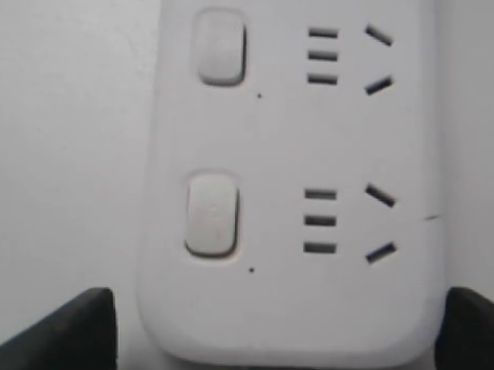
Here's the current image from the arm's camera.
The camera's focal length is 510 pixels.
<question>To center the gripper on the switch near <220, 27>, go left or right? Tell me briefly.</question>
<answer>Left!</answer>
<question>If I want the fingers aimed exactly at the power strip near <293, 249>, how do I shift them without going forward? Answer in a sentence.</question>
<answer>That's 0.2 cm right and 2.2 cm up.</answer>
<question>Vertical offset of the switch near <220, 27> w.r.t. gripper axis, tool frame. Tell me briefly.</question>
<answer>6.9 cm up.</answer>
